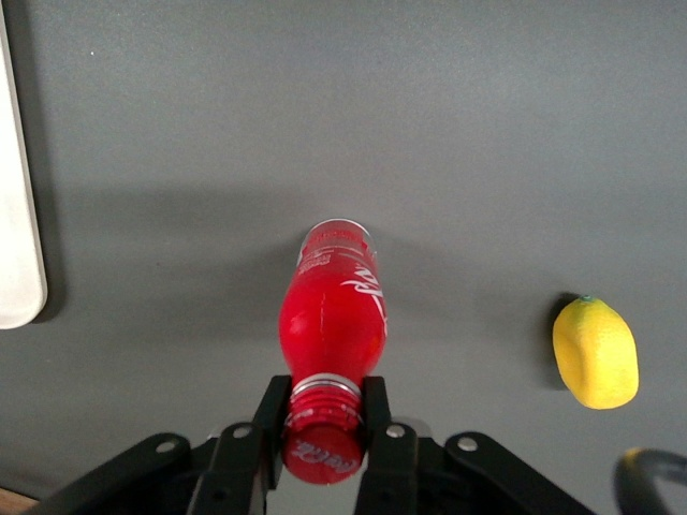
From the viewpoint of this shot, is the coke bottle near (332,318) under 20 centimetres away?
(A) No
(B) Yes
(B) Yes
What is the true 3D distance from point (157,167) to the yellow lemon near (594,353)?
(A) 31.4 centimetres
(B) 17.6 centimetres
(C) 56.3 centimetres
(A) 31.4 centimetres
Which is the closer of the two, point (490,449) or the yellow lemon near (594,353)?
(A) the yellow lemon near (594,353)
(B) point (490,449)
(B) point (490,449)
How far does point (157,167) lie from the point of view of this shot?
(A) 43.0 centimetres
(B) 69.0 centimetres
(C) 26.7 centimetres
(C) 26.7 centimetres
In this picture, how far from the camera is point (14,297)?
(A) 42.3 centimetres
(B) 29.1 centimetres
(B) 29.1 centimetres
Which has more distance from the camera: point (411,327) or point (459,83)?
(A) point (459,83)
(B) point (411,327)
(B) point (411,327)
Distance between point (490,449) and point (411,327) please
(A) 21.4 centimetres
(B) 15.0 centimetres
(A) 21.4 centimetres
